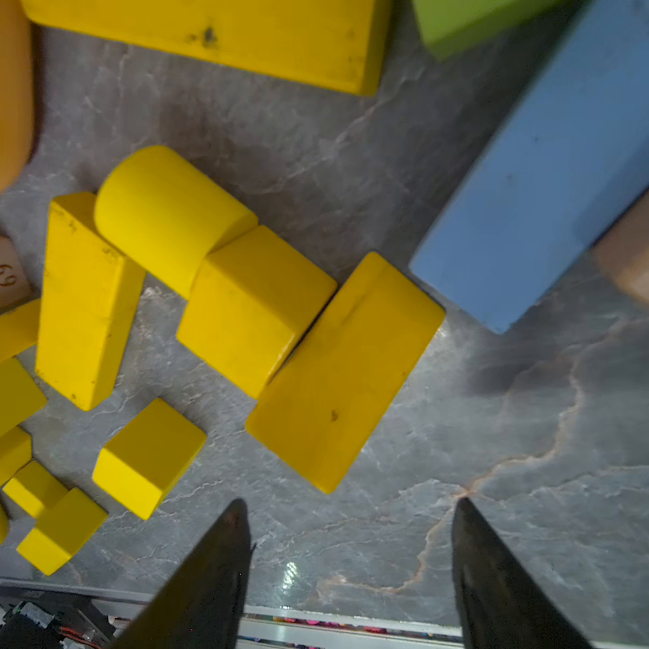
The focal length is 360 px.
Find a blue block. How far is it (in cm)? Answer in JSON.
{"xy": [638, 79], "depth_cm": 6.3}
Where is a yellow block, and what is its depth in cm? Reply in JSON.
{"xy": [169, 217], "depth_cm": 9.2}
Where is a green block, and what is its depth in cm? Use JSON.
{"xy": [458, 23], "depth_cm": 5.6}
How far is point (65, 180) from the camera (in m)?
0.131
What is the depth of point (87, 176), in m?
0.127
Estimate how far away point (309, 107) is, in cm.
9.6
